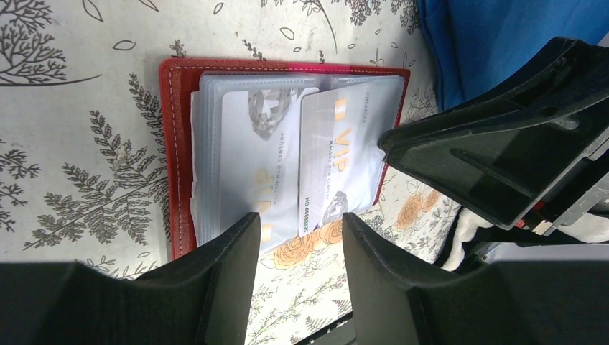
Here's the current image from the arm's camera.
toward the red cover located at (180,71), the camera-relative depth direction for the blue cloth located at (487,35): closer
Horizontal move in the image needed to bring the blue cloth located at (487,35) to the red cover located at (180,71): left.
